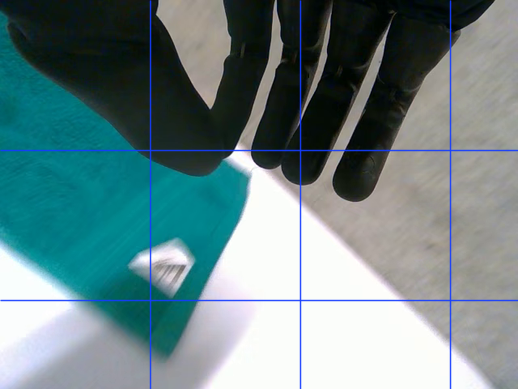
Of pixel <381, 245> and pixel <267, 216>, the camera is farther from pixel <381, 245>.
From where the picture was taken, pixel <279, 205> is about 56.4 cm away.
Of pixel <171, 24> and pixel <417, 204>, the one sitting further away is pixel <171, 24>.
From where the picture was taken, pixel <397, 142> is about 56.4 cm away.
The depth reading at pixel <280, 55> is 63.3 cm.
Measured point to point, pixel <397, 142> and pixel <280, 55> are 28.1 cm apart.
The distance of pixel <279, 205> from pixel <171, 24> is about 49.6 cm.
